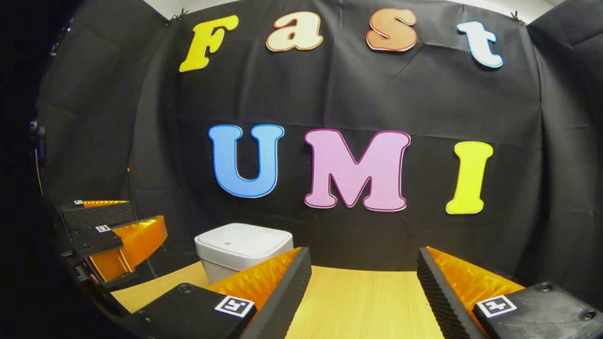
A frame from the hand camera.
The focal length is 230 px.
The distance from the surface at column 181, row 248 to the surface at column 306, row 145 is 83.3 centimeters.
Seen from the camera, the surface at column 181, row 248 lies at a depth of 93.5 centimeters.
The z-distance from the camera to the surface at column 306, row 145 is 78.8 centimeters.
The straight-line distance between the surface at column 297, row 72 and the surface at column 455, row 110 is 59.4 centimeters.
